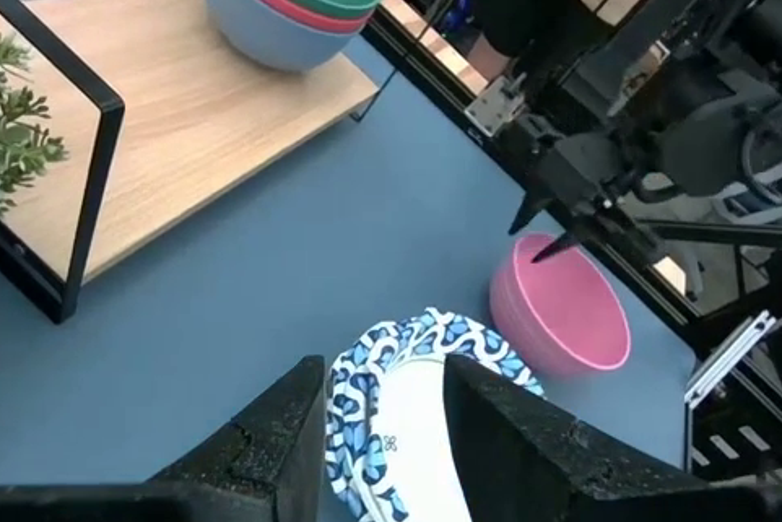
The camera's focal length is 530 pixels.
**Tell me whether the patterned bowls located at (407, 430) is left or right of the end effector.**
right

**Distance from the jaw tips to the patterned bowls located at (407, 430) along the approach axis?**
approx. 9.0 in

